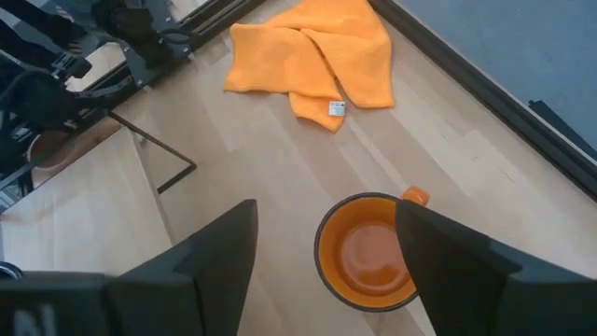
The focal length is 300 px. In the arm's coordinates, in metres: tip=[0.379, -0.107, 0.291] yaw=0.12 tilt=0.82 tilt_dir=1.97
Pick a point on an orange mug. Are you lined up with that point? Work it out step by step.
Orange mug: pixel (366, 254)
Spot straight below the gripper: (375, 277)
Error right in the picture ≈ -0.008 m
Error up in the picture ≈ 0.026 m
Picture right, in the arm's axes = (cos(yaw), sin(yaw)) = (cos(0.12), sin(0.12)) = (0.993, 0.120)
Picture up, in the arm's axes = (-sin(yaw), cos(yaw)) = (-0.120, 0.993)
Move = error right × picture right + error up × picture up = -0.008 × (0.993, 0.120) + 0.026 × (-0.120, 0.993) = (-0.011, 0.025) m
Target = tip + move = (0.379, -0.107) + (-0.011, 0.025) = (0.368, -0.082) m
Length of the move = √((-0.011)² + 0.025²) = 0.027 m
Lined up (within 0.02 m)? 0.027 ≥ 0.02, so no
